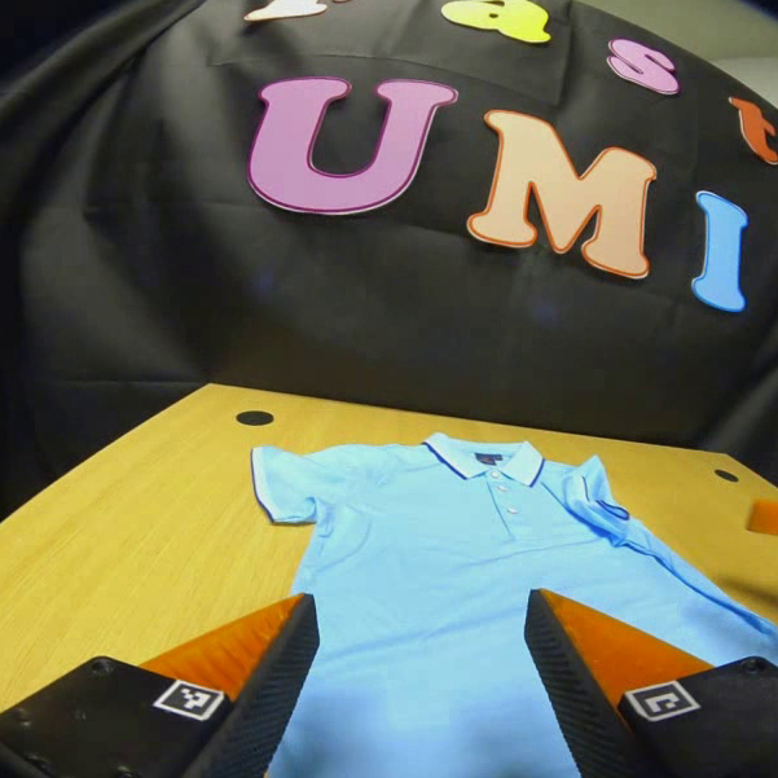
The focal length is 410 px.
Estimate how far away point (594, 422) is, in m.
0.691
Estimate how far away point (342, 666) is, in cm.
19.4
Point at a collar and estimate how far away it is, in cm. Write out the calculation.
Position in the image: (455, 451)
Opposite edges: (434, 452), (542, 466)
Span in pixels = √((542 - 434)² + (466 - 452)²) = 109 px
Physical span ≈ 13.8 cm
Depth = focal length × physical span / span in pixels = 410 × 13.8 / 109 = 51.9 cm
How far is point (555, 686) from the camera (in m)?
0.099
